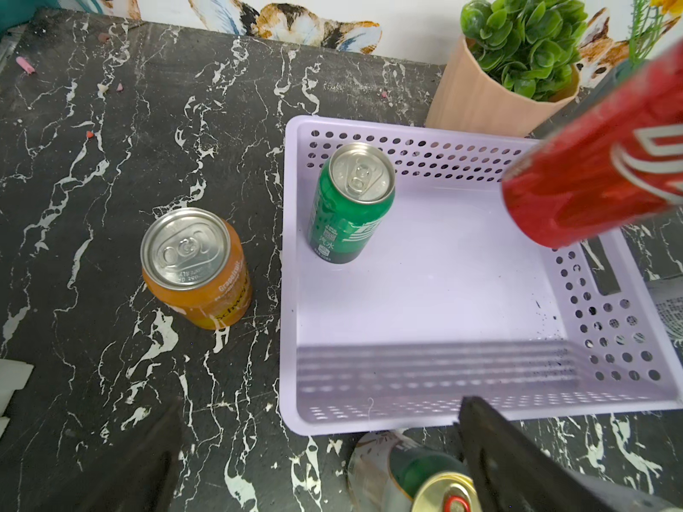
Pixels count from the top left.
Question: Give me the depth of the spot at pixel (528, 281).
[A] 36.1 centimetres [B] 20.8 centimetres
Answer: A

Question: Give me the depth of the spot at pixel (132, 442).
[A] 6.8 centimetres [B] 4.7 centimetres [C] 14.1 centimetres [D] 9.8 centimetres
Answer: A

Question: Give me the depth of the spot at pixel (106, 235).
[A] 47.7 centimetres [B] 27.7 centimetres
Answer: B

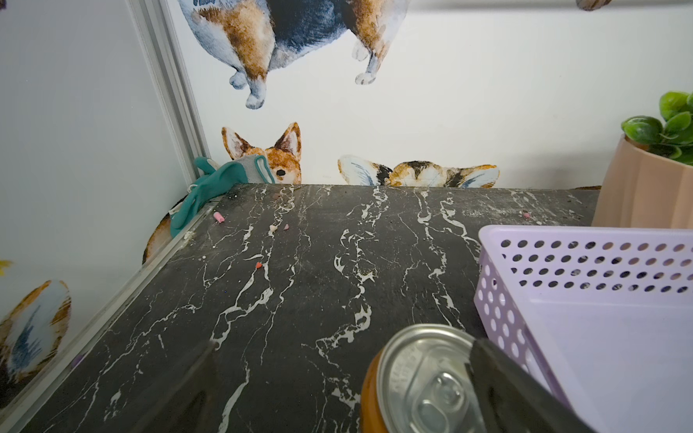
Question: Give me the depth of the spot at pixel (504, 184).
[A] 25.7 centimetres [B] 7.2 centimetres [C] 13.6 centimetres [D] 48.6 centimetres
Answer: D

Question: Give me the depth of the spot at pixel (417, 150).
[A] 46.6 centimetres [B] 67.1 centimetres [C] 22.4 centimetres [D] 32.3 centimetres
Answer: A

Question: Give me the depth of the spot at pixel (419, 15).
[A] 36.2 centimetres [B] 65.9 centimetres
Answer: A

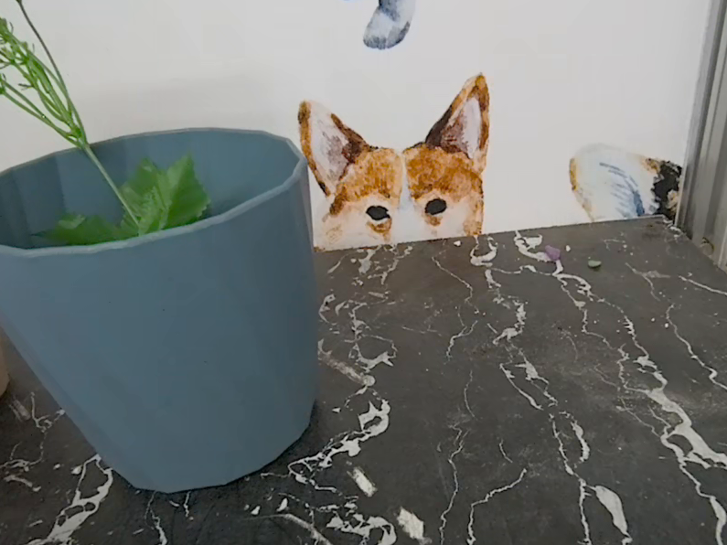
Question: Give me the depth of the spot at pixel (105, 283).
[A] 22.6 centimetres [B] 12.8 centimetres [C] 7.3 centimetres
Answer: A

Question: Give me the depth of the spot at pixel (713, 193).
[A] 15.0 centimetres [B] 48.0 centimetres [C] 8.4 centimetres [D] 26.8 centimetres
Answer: B

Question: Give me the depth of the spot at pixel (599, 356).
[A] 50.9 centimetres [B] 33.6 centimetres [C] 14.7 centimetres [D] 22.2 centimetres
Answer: B

